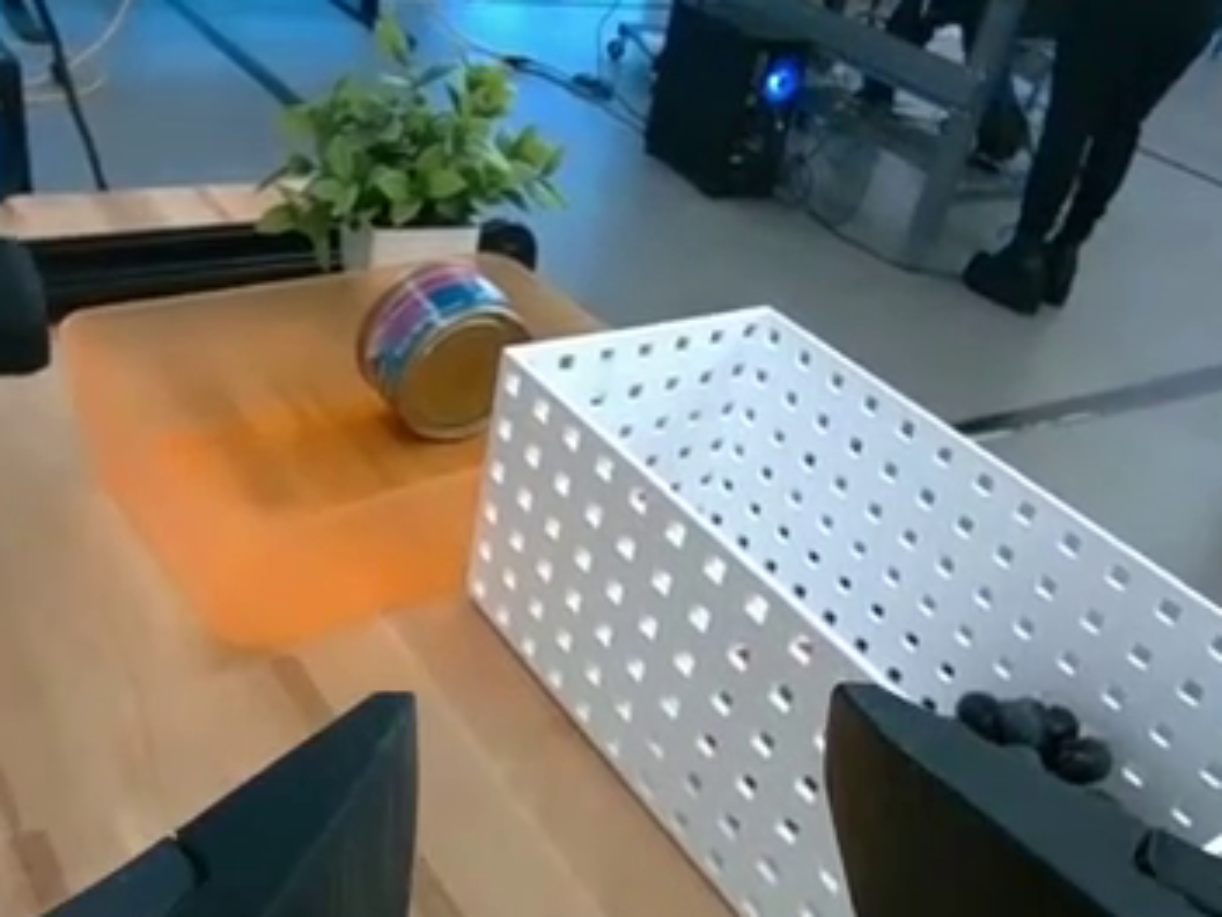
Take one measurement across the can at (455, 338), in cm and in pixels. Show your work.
Actual span ≈ 7.8 cm
Opposite edges: (391, 403), (501, 293)
Apparent span = √((501 − 391)² + (403 − 293)²) = 156 px
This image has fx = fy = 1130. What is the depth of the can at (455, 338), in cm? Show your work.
Distance from the camera = focal length × actual span / apparent span = 1130 × 7.8 / 156 = 56.5 cm
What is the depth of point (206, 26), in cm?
414.0
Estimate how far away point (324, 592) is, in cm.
45.4
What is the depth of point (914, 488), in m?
0.45
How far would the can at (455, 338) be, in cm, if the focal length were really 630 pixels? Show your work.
Distance from the camera = focal length × actual span / apparent span = 630 × 7.8 / 156 = 31.5 cm
